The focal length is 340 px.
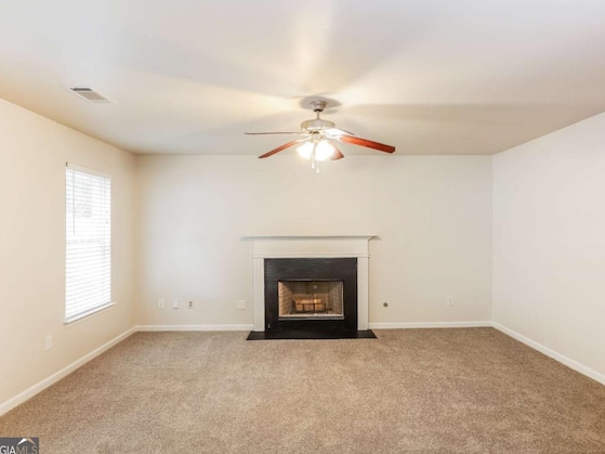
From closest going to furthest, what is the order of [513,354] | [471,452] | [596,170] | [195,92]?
[471,452], [195,92], [596,170], [513,354]

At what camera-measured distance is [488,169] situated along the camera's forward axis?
464cm

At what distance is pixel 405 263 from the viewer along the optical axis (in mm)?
4656

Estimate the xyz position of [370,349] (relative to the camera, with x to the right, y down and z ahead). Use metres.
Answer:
(0.79, 1.41, 3.86)

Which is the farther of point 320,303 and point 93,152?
point 320,303

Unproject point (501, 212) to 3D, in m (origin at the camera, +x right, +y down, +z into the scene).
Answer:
(2.69, -0.19, 4.44)

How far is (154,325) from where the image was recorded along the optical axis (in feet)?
15.3

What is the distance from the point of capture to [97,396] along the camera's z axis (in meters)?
2.89

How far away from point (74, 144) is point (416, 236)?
13.6 feet

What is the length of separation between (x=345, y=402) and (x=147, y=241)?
11.0ft

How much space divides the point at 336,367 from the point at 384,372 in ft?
1.57

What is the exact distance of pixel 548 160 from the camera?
3.55 metres

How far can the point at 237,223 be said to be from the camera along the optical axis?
183 inches

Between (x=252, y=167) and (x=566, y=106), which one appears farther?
(x=252, y=167)

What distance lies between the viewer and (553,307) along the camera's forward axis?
3.49 m

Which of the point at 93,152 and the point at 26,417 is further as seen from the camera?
the point at 93,152

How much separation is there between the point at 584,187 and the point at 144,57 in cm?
378

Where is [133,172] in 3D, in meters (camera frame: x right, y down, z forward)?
(-2.25, -0.72, 4.63)

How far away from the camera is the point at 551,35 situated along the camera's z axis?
1650 millimetres

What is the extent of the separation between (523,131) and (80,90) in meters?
3.98

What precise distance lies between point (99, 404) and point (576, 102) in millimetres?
4487

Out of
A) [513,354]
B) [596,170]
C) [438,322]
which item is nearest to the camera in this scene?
[596,170]

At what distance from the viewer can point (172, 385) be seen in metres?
3.06
